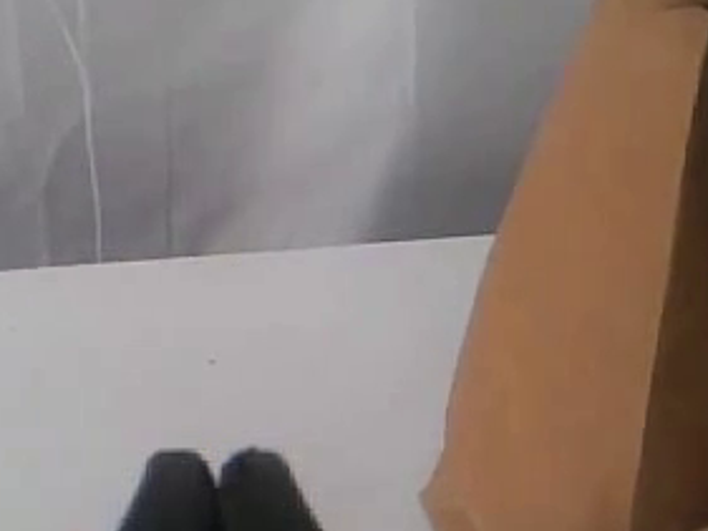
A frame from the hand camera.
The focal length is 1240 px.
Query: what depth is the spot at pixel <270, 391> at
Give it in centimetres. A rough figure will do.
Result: 60
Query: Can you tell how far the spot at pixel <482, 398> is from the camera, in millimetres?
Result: 402
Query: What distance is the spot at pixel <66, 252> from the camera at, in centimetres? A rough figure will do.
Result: 79
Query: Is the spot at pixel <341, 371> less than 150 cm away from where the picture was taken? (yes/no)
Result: yes
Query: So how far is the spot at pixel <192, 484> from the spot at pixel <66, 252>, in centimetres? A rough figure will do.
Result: 70
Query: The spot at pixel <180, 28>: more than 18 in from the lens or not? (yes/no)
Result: yes
